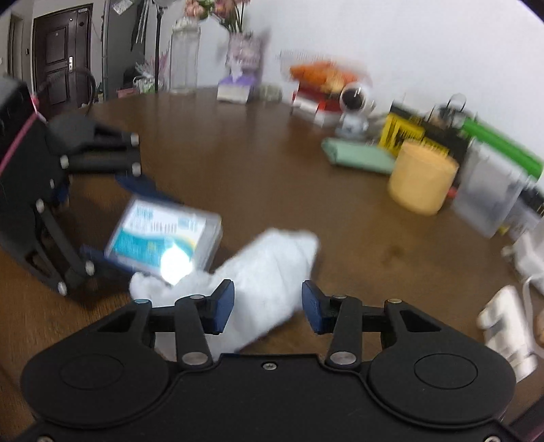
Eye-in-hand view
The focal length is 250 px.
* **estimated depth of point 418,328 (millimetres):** 73
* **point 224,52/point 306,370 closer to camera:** point 306,370
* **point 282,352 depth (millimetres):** 158
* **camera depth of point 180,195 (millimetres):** 293
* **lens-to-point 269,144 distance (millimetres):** 455
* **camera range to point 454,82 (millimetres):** 385
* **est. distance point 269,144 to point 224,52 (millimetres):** 981
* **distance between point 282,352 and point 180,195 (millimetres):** 216
